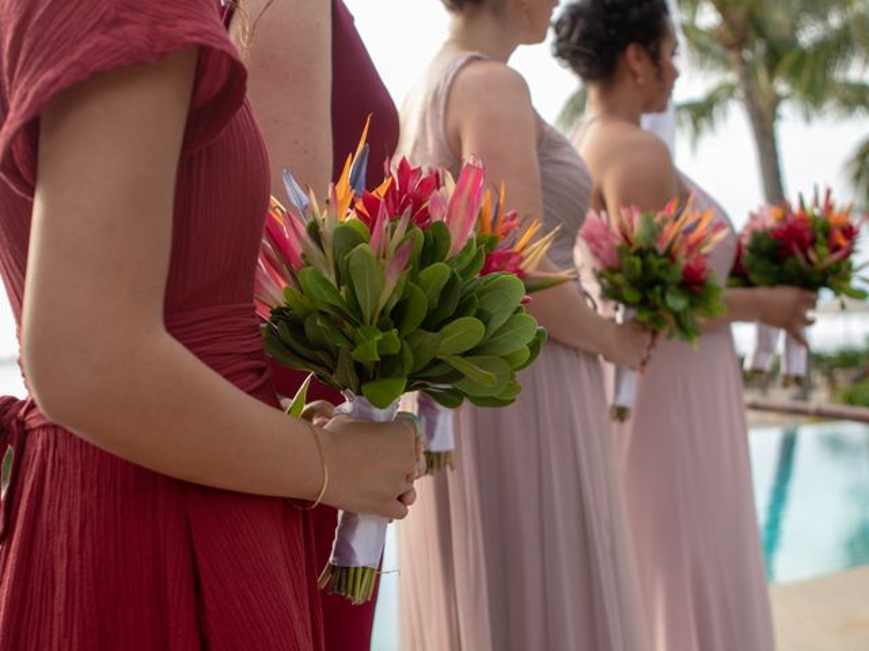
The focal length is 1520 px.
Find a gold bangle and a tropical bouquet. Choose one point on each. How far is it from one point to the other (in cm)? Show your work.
Gold bangle: at (325, 471), depth ≈ 124.6 cm
Tropical bouquet: at (390, 309), depth ≈ 125.7 cm
Gap across the image ≈ 14.3 cm
Depth gap = 125.7 − 124.6 = 1.1 cm
Straight-line distance = √(gap across the image² + depth gap²) = √(14.3² + 1.1²) = 14.3 cm
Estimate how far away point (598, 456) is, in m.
2.242
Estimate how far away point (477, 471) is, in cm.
216.3
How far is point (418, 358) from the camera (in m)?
1.277
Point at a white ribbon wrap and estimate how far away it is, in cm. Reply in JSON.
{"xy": [360, 525], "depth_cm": 133.3}
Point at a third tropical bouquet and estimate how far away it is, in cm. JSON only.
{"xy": [797, 265], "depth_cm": 302.0}
